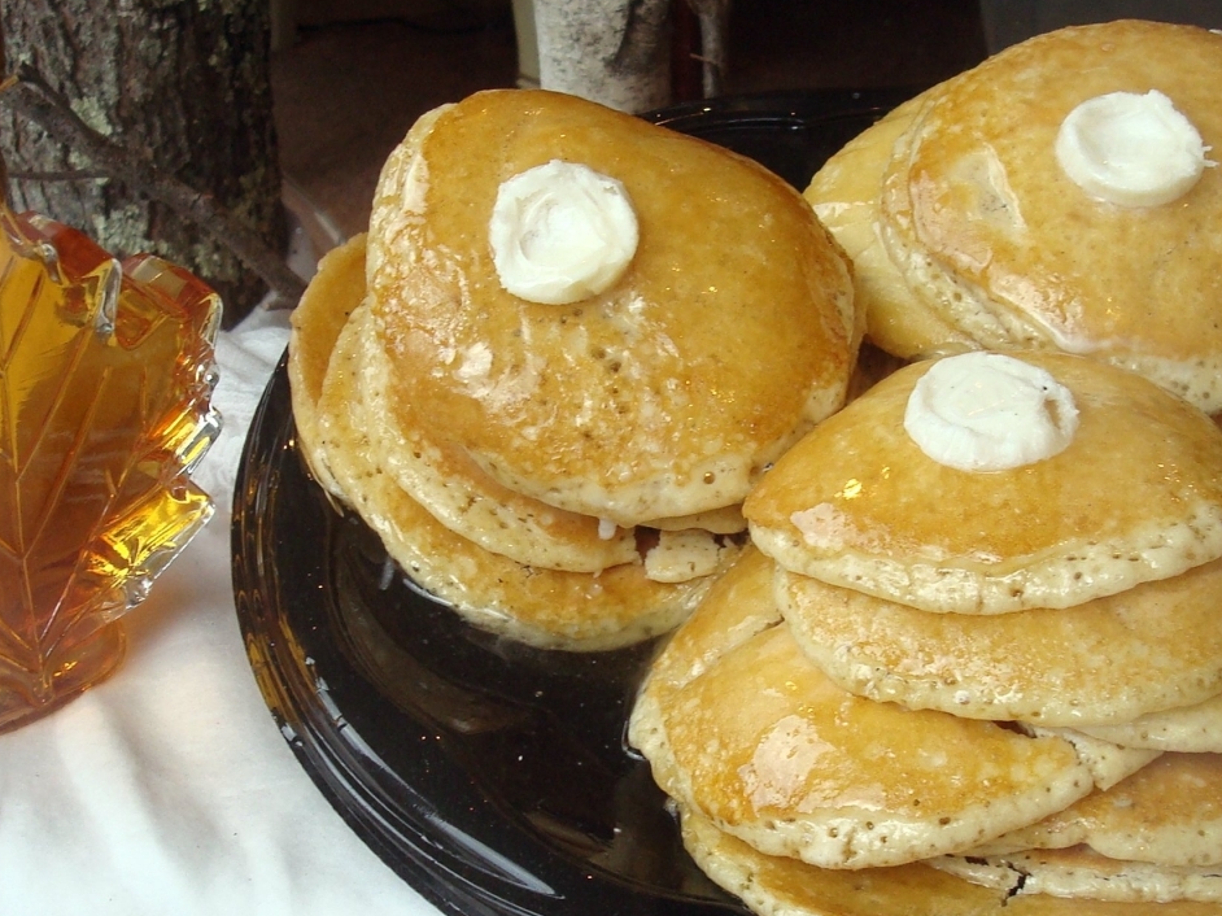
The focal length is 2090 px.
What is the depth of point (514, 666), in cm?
61.1
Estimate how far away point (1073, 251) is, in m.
0.58
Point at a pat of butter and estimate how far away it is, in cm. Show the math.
Pixel: (989, 413)
Edge pixels: (906, 411), (1081, 417)
Size in the image = √((1081 - 906)² + (417 - 411)²) = 175 px
True size ≈ 4.4 cm
Depth = focal length · true size / size in the image = 2090 · 4.4 / 175 = 52.5 cm
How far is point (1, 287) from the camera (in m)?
0.59
